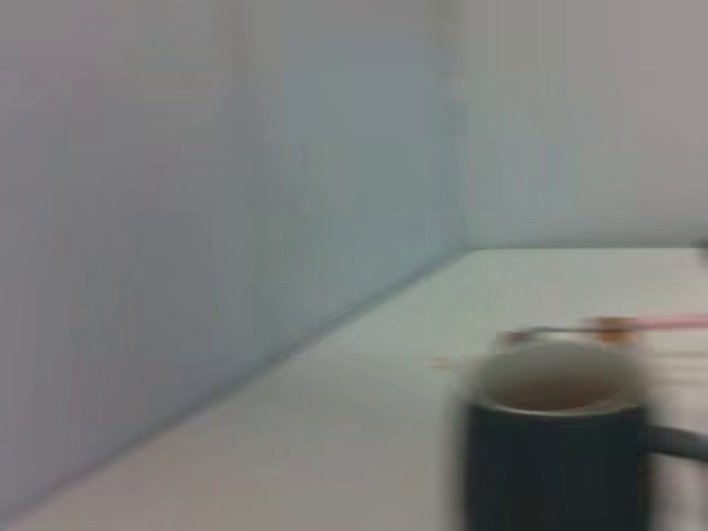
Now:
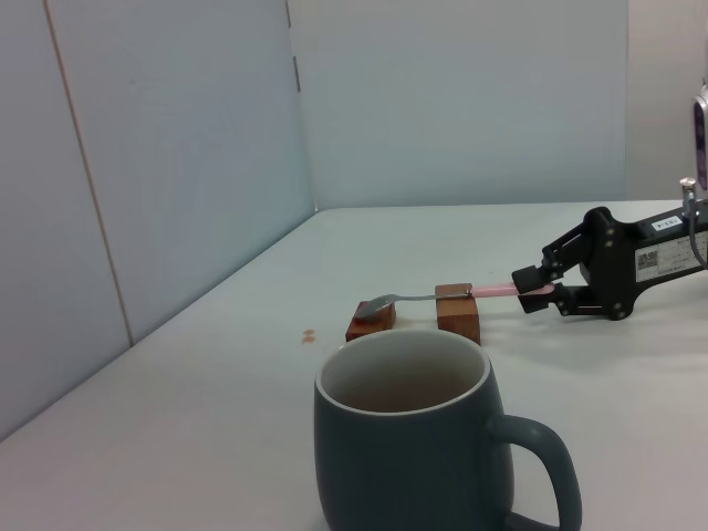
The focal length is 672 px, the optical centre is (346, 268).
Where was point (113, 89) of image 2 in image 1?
[278, 118]
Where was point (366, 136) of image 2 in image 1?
[517, 175]
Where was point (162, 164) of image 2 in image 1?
[316, 191]
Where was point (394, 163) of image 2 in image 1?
[546, 202]
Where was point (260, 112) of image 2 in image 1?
[411, 148]
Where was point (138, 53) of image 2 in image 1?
[302, 87]
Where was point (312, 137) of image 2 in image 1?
[461, 176]
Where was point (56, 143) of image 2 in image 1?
[226, 164]
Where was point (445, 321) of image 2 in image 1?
hidden
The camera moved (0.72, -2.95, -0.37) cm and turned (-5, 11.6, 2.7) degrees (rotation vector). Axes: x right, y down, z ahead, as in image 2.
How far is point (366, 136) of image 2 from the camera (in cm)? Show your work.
In image 1: (517, 175)
Lens distortion: small
With the camera's turn undone = (517, 175) rotated by (5, -11.6, -2.7) degrees = (373, 113)
Parallax in y = 113 − 136 = -23 px
Pixels from centre = 113 − 268 = -155 px
Depth = (focal length × move down − pixels from centre × move ahead) / parallax = (672 × (-2.95) − (-155) × (-0.37)) / (-23) = (-1982.4 − 57.35) / (-23) = -2039.75 / (-23) = 88.7 cm
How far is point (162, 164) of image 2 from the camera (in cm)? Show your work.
In image 1: (316, 191)
Lens distortion: small
With the camera's turn undone = (316, 191) rotated by (5, -11.6, -2.7) degrees = (170, 132)
Parallax in y = 132 − 164 = -32 px
Pixels from centre = 132 − 268 = -136 px
Depth = (focal length × move down − pixels from centre × move ahead) / parallax = (672 × (-2.95) − (-136) × (-0.37)) / (-32) = (-1982.4 − 50.32) / (-32) = -2032.72 / (-32) = 63.5 cm
